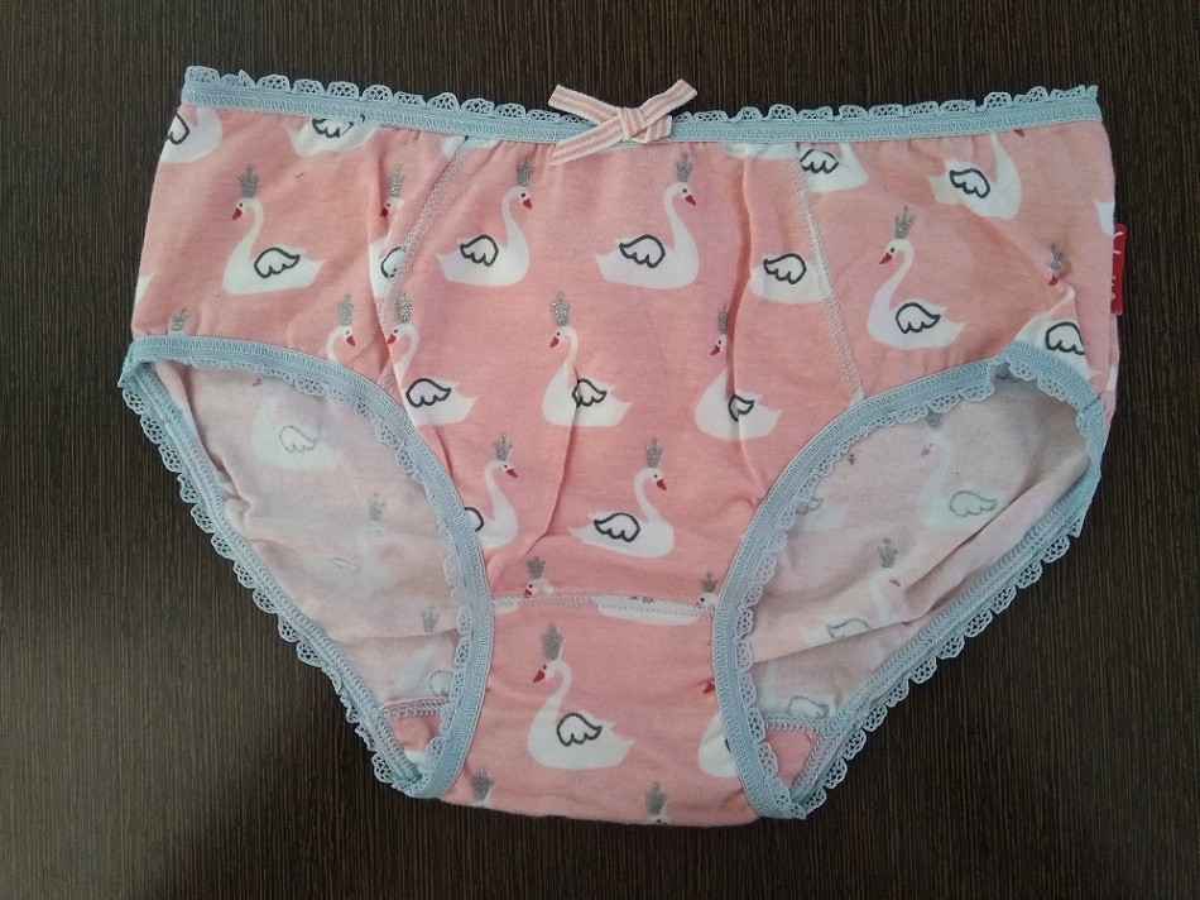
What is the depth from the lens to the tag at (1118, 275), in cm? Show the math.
Edge pixels: (1120, 224), (1117, 316)
True size across the line of sight ≈ 3.0 cm
Size in the image = √((1120 − 1117)² + (316 − 224)²) = 92 px
Focal length ≈ 930 px
Depth = focal length × true size / size in the image = 930 × 3.0 / 92 = 30.3 cm
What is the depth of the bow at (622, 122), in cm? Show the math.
Edge pixels: (548, 102), (696, 96)
True size across the line of sight ≈ 4.8 cm
Size in the image = √((696 − 548)² + (102 − 96)²) = 148 px
Depth = focal length × true size / size in the image = 930 × 4.8 / 148 = 30.2 cm
